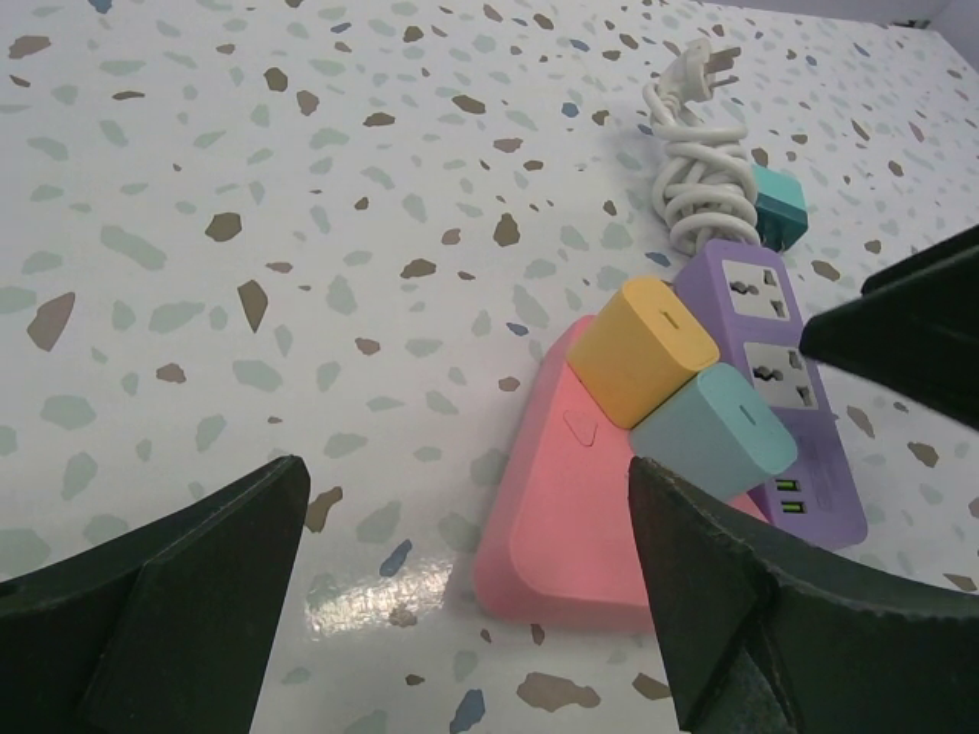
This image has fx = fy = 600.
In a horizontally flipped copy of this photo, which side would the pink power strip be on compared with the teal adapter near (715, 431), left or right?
right

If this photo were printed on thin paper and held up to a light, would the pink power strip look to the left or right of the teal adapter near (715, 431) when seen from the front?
left

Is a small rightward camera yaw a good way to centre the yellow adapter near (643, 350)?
yes

